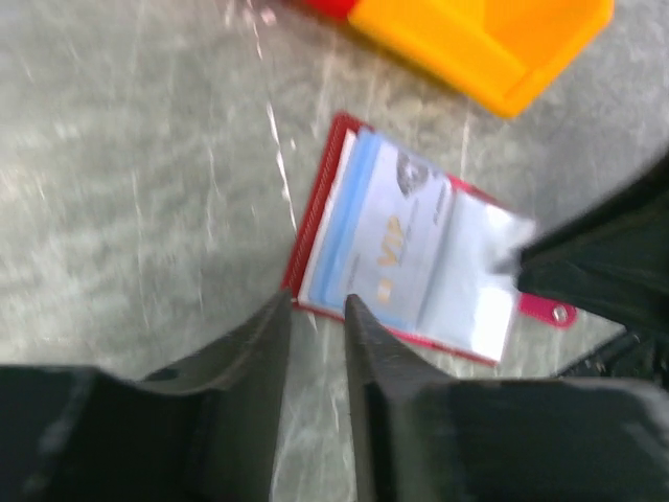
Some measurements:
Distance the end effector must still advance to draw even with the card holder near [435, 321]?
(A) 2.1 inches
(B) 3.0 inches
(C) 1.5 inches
C

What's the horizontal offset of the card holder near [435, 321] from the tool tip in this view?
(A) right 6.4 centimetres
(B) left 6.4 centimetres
A

